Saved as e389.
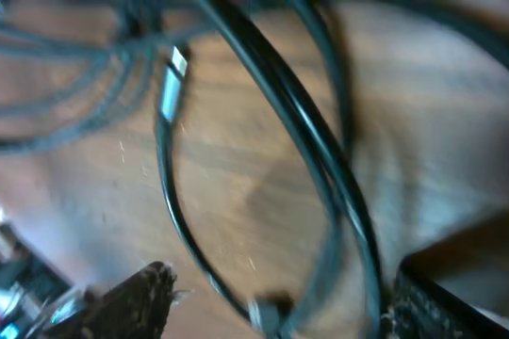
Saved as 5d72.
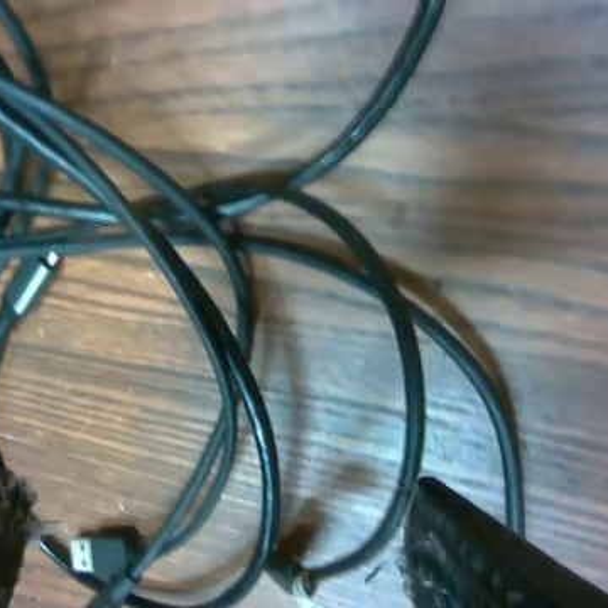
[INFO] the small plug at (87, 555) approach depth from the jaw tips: 7.7 centimeters
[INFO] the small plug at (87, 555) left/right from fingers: left: 5.3 centimeters
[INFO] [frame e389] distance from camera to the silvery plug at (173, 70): 11.3 centimeters
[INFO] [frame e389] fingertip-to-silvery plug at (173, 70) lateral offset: left: 4.2 centimeters
